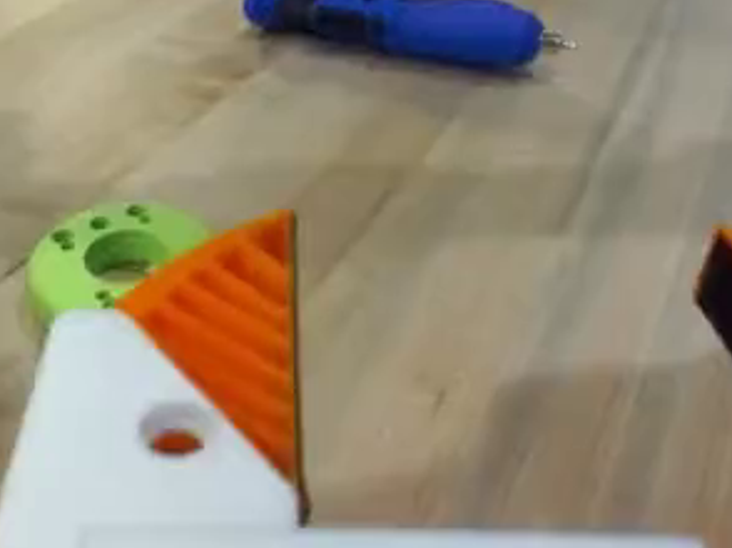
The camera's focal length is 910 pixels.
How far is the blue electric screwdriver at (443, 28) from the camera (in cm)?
64.7
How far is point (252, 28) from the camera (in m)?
0.665
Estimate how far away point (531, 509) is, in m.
0.337
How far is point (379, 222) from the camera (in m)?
0.477
